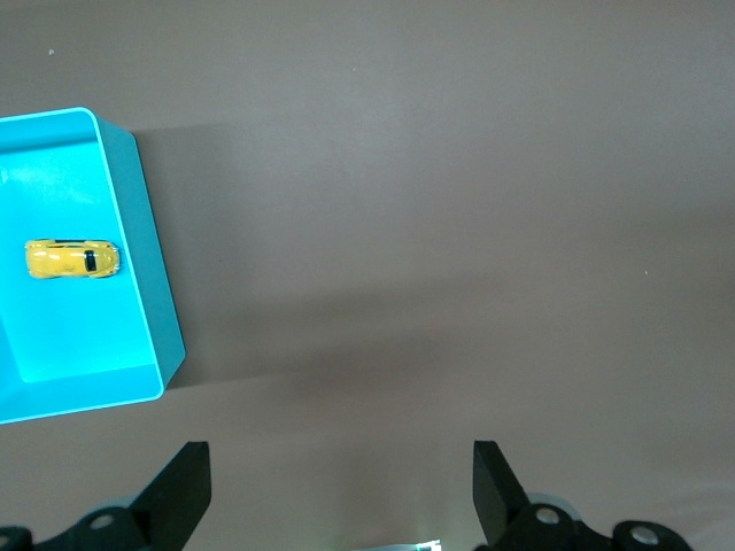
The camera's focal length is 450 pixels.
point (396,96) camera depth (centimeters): 53.5
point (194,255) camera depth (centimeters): 56.5
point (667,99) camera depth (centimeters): 55.4
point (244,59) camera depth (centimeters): 51.6
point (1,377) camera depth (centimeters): 57.1
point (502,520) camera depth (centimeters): 11.5
